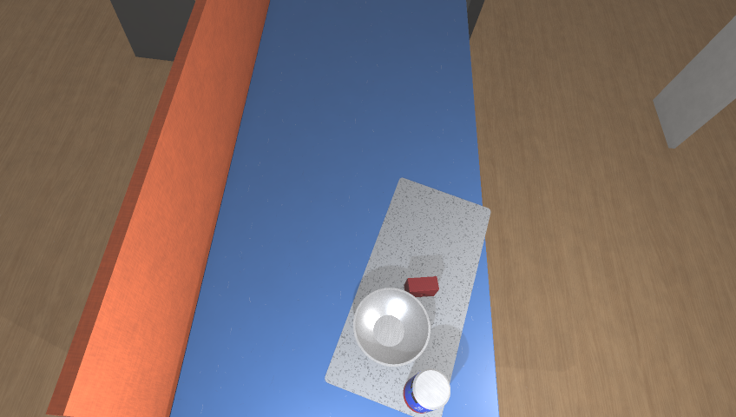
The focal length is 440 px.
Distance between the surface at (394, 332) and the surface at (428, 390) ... 17.4 centimeters
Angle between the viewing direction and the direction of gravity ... 29 degrees
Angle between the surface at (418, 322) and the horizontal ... 46 degrees
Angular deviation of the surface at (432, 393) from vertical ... 90 degrees
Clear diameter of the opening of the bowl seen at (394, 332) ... 15.8 centimeters
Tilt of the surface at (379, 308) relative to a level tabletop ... 36 degrees
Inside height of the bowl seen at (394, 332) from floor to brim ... 4.7 centimeters
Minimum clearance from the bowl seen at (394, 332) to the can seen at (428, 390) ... 2.5 centimeters
